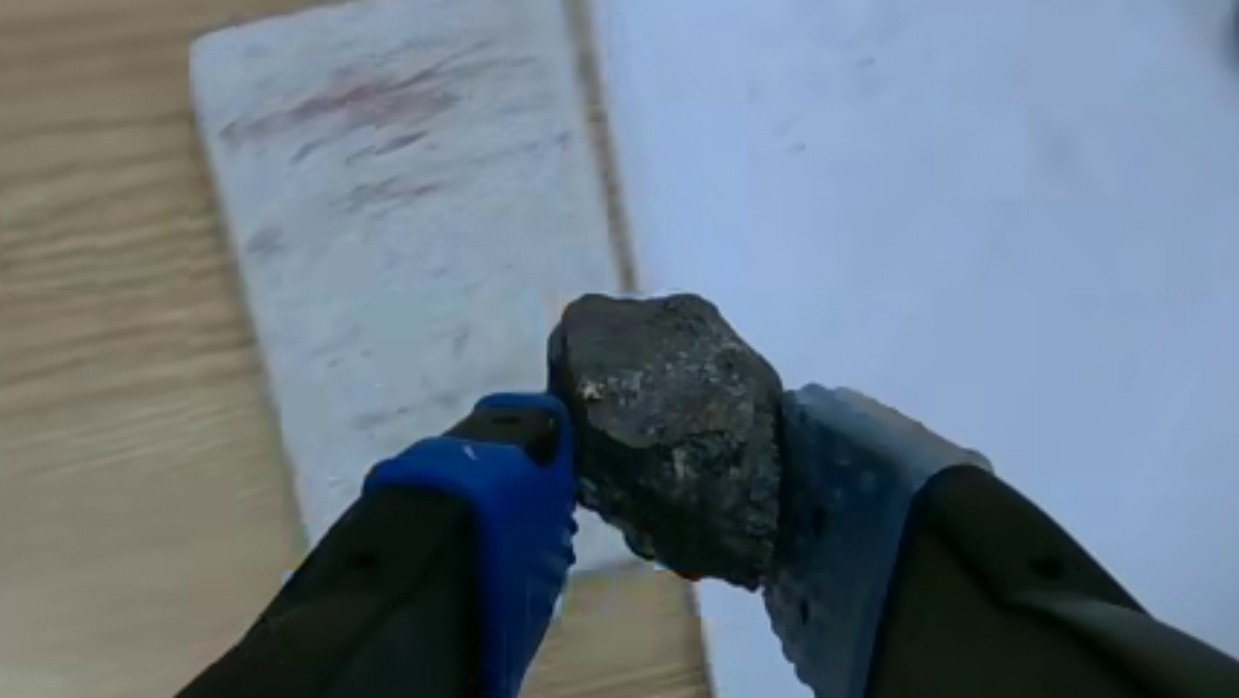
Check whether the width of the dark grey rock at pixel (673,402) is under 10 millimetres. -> No
